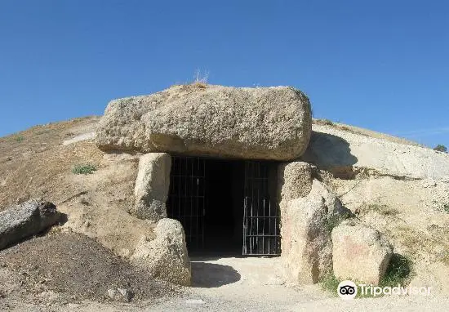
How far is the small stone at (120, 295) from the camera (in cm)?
705.1
